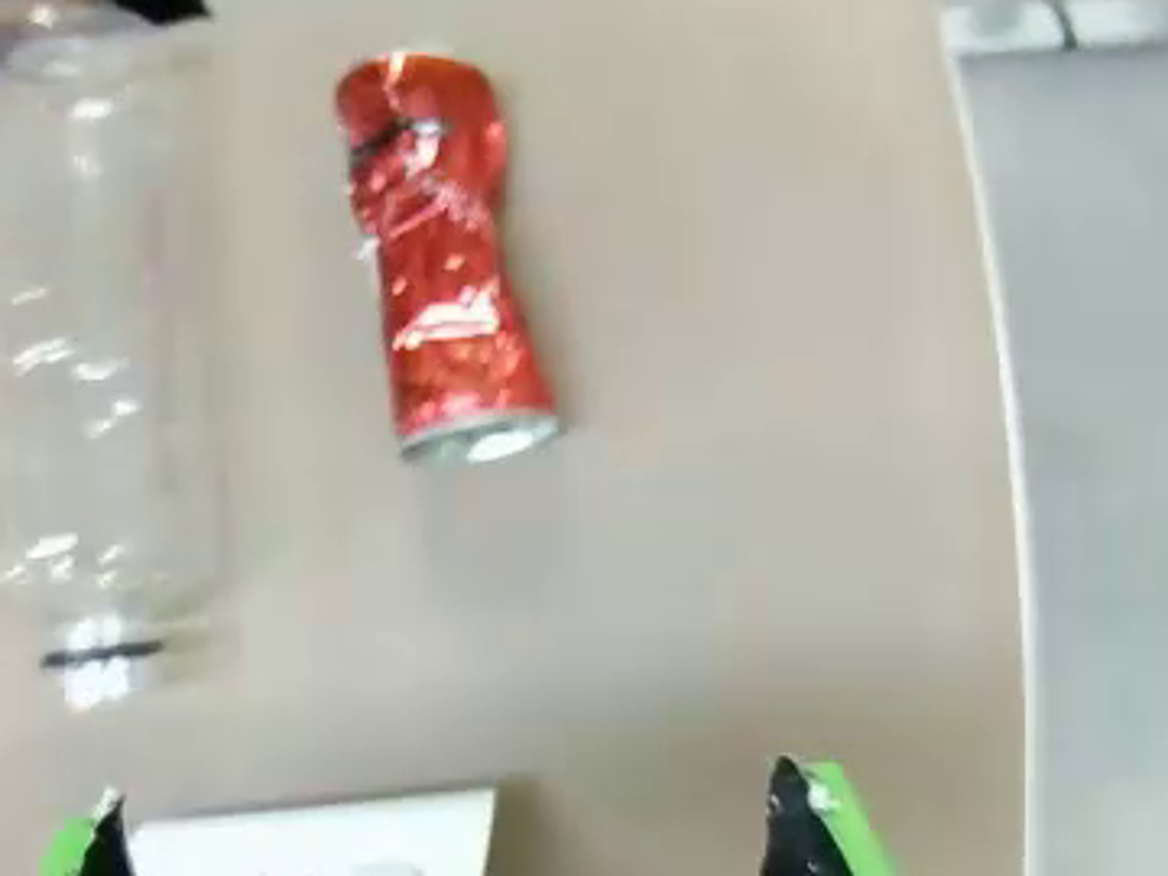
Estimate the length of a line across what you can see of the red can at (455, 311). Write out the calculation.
Physical size ~ 13.7 cm
Endpoints: (407, 51), (483, 463)
Size in pixels = sqrt((483 - 407)**2 + (463 - 51)**2) = 419 px
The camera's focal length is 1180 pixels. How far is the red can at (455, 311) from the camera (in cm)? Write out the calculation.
Distance = focal length * physical size / size in pixels = 1180 * 13.7 / 419 = 38.6 cm
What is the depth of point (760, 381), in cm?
36.0
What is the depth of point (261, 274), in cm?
40.1
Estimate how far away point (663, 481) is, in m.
0.36
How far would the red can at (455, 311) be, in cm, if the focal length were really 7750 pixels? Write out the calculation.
Distance = focal length * physical size / size in pixels = 7750 * 13.7 / 419 = 253.4 cm
